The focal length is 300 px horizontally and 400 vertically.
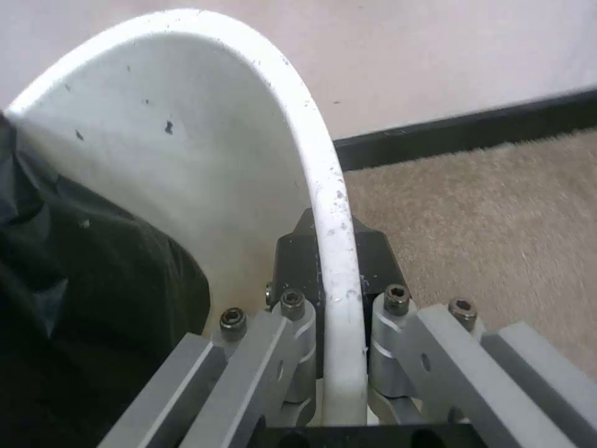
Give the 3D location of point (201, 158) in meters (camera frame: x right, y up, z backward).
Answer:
(-0.065, 0.033, -0.203)

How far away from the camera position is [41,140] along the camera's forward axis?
18.6 cm

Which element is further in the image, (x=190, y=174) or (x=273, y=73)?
(x=190, y=174)

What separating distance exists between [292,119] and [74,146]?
0.529ft

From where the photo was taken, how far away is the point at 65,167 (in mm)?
197

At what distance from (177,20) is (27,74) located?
43.6 centimetres

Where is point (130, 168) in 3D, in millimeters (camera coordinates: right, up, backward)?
(-117, 29, -208)

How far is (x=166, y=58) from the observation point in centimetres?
16.0

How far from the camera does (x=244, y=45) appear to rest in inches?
5.40

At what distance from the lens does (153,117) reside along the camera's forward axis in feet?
0.615

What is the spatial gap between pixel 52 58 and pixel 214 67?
409mm

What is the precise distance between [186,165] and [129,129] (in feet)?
0.125

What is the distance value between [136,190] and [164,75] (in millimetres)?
77

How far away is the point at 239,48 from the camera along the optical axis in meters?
0.137

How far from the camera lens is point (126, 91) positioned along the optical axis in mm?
177

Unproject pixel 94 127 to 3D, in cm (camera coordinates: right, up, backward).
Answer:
(-13.0, 4.6, -19.0)

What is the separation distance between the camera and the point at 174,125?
0.190 metres

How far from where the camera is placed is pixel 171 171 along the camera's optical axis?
0.211m
